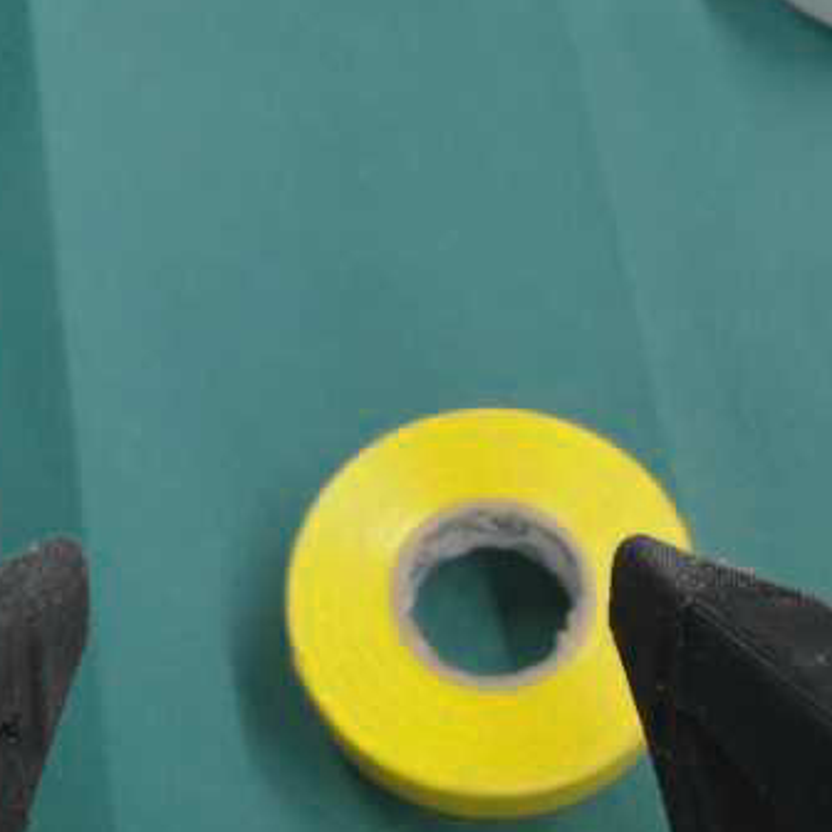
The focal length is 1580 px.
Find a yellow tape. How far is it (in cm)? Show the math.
Pixel: (521, 744)
Endpoints: (432, 806), (520, 412)
Size in the image = sqrt((520 - 432)**2 + (806 - 412)**2) = 404 px
Actual size ~ 7.5 cm
Distance = focal length * actual size / size in the image = 1580 * 7.5 / 404 = 29.3 cm
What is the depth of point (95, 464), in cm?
31.9
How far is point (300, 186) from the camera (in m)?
0.342
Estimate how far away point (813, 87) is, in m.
0.342
